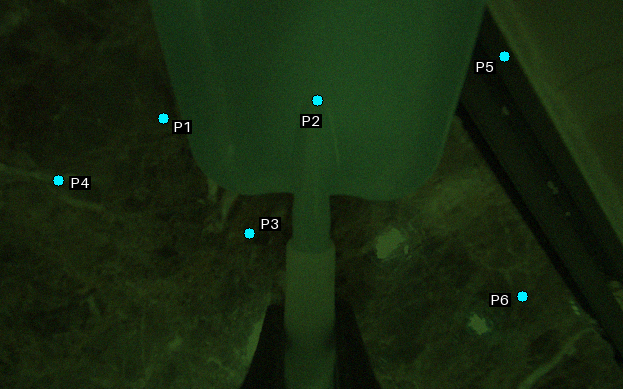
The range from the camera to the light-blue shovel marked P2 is 7.4 centimeters.
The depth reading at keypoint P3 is 9.1 centimeters.
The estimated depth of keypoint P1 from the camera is 8.2 centimeters.
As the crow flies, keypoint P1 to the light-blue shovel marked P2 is 5.9 centimeters.
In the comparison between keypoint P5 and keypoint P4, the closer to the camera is keypoint P4.
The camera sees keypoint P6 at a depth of 9.4 centimeters.
